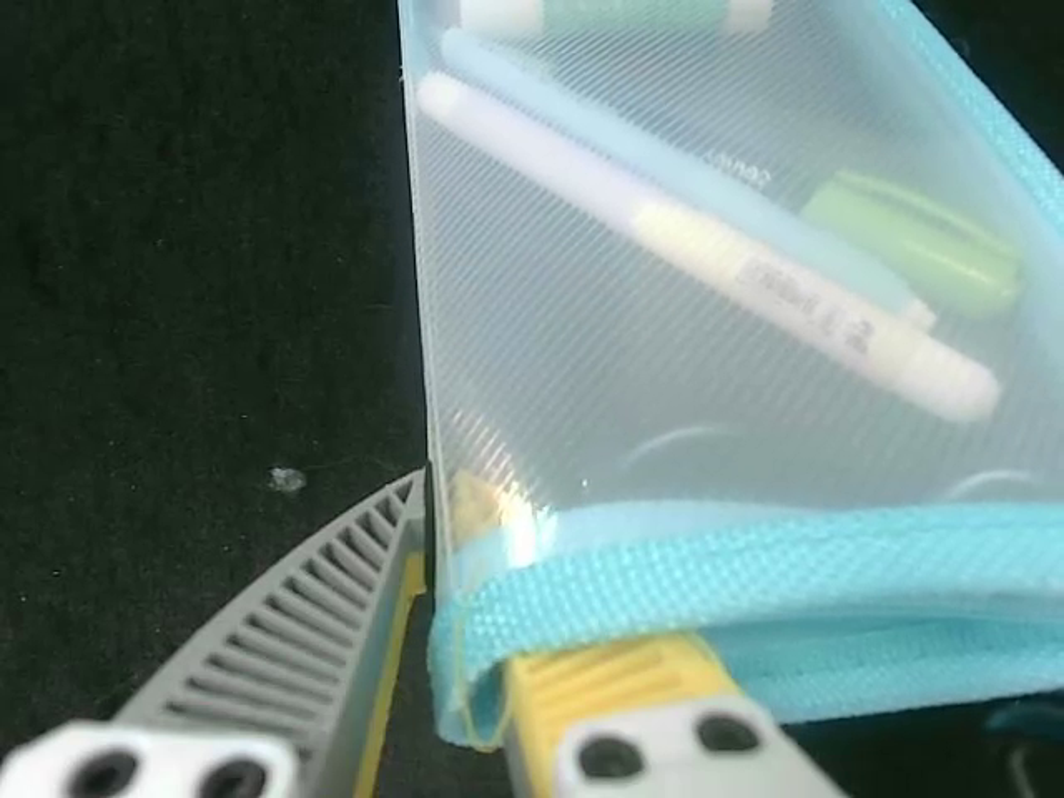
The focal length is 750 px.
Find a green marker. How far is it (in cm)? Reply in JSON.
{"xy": [915, 241], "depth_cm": 18.4}
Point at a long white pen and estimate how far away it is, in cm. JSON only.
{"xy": [715, 268], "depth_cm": 18.1}
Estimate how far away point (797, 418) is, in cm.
15.9
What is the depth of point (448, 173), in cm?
20.1
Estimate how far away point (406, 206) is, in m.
0.26
